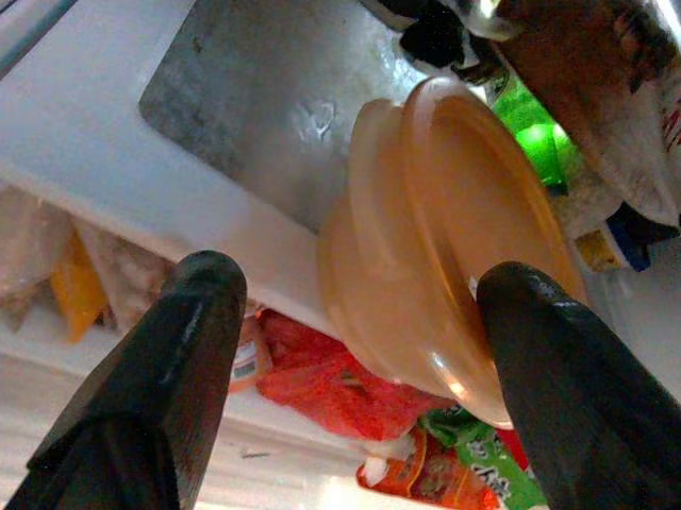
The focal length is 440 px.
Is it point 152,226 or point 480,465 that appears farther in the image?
point 480,465

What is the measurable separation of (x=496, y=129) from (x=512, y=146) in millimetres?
12

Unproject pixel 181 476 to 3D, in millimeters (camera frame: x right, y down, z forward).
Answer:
(-24, 32, 62)

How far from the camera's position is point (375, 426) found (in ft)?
1.186

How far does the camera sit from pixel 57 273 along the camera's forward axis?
0.245 metres

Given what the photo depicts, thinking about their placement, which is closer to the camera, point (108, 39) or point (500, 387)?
point (500, 387)

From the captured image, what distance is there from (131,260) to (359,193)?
15.0cm

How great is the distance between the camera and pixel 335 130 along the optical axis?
0.685 ft

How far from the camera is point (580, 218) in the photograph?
395 millimetres

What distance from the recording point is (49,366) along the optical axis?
0.286 meters

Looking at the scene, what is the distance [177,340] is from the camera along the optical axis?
0.211 feet

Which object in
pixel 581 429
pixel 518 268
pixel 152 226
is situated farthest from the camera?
pixel 152 226

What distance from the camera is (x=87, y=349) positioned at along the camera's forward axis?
0.291 metres

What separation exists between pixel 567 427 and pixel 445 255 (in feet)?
0.150

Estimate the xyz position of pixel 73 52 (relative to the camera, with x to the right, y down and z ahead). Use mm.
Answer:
(-76, -56, 118)

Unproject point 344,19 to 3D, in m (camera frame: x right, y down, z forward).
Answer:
(-0.002, -0.134, 0.244)

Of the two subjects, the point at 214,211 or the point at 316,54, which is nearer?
the point at 214,211

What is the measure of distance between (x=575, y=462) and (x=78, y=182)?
0.402 feet

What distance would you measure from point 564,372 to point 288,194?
0.411ft

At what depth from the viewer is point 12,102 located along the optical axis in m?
0.103

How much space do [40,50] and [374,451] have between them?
1.304 ft

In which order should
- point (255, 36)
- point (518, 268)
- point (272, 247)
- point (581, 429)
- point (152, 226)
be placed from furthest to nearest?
point (255, 36), point (272, 247), point (152, 226), point (518, 268), point (581, 429)

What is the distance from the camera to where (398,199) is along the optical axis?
112 mm
